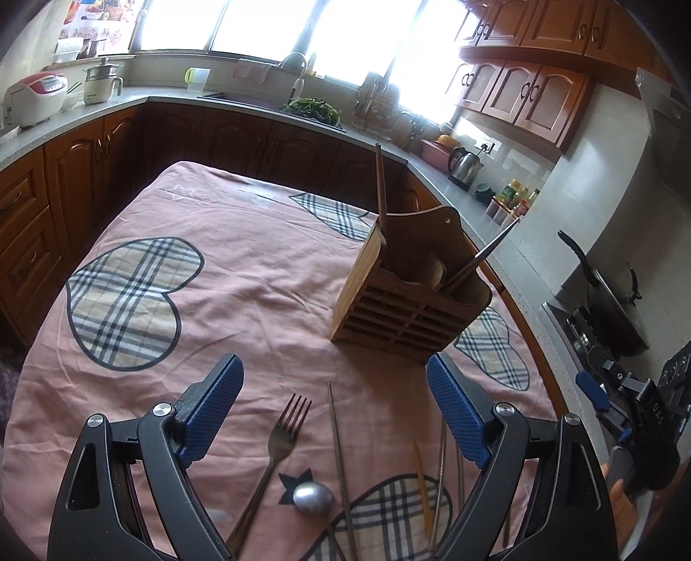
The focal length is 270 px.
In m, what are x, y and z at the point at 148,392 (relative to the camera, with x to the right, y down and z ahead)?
(-0.161, 0.096, 0.178)

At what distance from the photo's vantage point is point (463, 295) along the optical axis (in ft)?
0.967

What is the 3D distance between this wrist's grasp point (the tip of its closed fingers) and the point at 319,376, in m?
0.151

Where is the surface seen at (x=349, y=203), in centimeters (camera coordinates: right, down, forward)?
(9.3, -43.8, 141.3)

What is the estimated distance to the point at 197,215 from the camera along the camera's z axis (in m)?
0.382

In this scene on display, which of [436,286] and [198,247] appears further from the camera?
[198,247]

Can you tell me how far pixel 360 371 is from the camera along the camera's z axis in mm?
292

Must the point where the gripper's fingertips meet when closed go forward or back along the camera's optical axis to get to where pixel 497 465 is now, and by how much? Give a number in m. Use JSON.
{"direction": "back", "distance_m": 0.083}

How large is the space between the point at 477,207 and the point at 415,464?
3.895ft

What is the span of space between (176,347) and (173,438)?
0.627 ft

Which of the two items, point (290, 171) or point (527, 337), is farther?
point (290, 171)

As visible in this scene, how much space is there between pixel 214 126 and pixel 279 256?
1094 millimetres

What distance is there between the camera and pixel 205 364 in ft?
0.739

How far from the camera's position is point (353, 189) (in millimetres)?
1357

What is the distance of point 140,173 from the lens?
1.114m

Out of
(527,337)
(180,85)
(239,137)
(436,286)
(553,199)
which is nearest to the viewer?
(436,286)

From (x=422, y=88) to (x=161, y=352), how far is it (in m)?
2.203

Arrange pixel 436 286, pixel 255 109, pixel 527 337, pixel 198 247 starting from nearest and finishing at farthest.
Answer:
pixel 436 286 → pixel 198 247 → pixel 527 337 → pixel 255 109

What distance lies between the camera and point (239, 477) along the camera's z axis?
0.163 metres

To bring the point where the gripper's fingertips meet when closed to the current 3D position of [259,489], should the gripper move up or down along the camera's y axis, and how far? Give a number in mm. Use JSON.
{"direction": "down", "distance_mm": 132}

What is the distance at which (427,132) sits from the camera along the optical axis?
156.2cm

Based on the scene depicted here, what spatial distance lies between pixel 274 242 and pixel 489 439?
1.262ft

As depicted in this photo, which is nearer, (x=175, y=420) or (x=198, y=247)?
(x=175, y=420)

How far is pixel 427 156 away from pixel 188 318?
1.749 metres

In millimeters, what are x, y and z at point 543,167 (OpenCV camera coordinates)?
(1077, -591, 940)

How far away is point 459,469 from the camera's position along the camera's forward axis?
0.226m

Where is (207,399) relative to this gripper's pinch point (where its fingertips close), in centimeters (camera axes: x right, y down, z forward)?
(-4.3, 0.6, -5.1)
